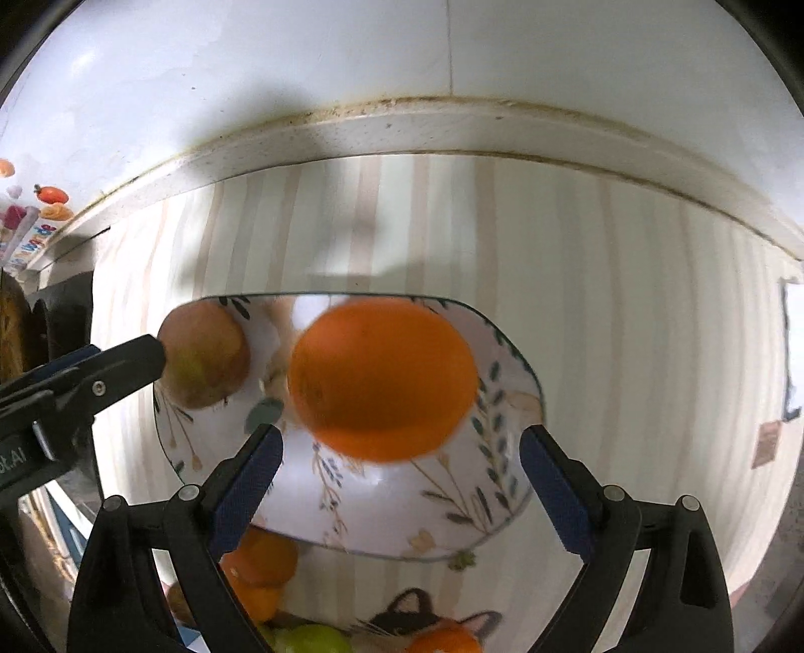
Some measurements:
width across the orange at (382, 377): 7.5 cm
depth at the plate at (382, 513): 17.6 cm
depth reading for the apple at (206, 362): 14.6 cm
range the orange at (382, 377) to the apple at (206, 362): 10.5 cm
